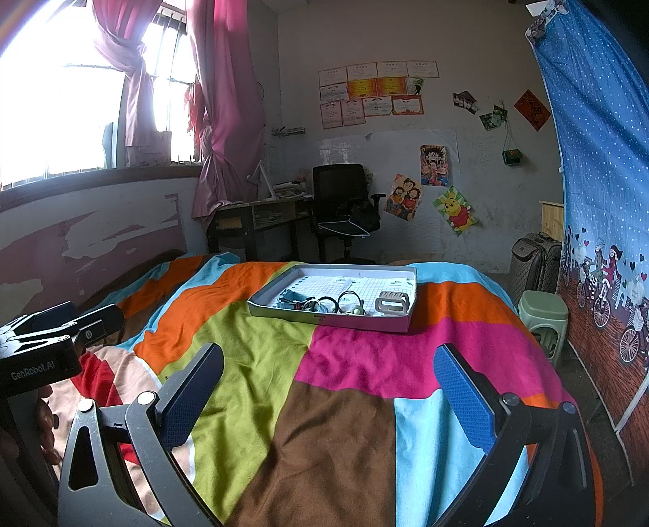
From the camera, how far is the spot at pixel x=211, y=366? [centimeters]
around 8.8 centimeters

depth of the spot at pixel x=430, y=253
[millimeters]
around 2151 millimeters

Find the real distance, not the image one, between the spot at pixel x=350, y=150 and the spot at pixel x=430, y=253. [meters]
around 1.206 meters

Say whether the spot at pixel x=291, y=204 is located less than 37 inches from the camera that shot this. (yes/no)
no

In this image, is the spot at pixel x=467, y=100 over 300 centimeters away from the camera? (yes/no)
no

